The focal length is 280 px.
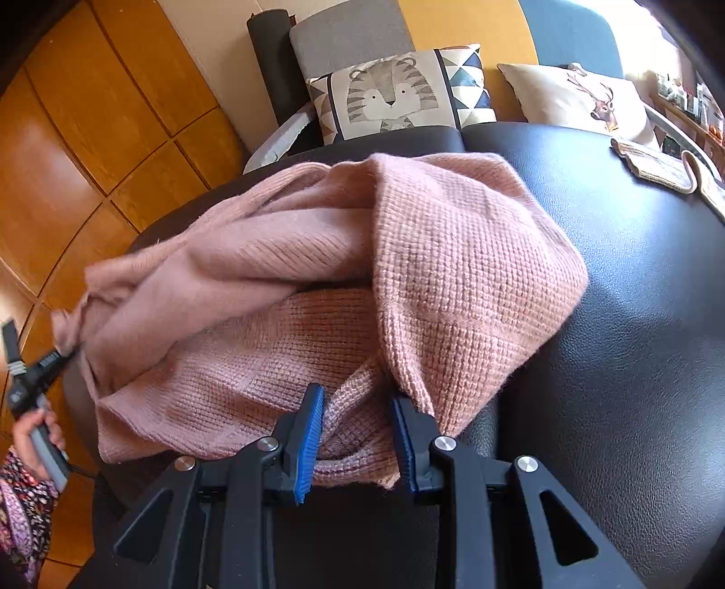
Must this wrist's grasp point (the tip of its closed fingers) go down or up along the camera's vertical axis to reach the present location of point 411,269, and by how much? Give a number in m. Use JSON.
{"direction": "up", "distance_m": 0.056}

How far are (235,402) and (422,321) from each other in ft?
0.34

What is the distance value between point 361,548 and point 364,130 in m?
0.82

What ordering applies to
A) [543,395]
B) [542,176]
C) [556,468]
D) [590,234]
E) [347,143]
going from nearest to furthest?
1. [556,468]
2. [543,395]
3. [590,234]
4. [542,176]
5. [347,143]

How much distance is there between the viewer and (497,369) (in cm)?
10.3

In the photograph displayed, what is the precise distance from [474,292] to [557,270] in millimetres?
50

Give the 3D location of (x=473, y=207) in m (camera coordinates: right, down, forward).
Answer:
(0.063, -0.057, 0.134)

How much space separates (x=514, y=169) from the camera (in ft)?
0.72

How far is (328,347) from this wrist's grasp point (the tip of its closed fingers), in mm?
27

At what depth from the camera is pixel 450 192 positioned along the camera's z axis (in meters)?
0.14

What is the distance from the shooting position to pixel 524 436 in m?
0.11

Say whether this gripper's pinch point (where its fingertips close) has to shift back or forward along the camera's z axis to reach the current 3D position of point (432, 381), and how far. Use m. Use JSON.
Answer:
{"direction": "back", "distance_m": 0.024}

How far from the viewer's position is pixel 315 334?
14.5 centimetres

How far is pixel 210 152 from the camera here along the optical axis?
3.056ft

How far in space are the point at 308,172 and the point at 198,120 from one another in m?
1.13

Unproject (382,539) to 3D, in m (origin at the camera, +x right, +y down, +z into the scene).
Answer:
(0.013, 0.109, 0.103)

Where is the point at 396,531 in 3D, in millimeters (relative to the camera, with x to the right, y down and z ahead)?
(19, 104, 104)

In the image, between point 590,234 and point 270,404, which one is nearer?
point 270,404

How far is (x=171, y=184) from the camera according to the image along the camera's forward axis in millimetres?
775

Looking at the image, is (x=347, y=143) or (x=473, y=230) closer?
(x=473, y=230)

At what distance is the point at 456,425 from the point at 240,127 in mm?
1448

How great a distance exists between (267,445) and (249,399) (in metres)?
0.07

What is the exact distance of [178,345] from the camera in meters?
0.17

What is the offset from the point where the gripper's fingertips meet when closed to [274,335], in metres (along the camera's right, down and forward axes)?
(-0.047, -0.025, 0.023)

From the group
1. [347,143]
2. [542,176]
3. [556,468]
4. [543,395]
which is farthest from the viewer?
[347,143]

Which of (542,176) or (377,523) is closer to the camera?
(377,523)

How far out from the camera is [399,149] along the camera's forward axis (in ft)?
1.00
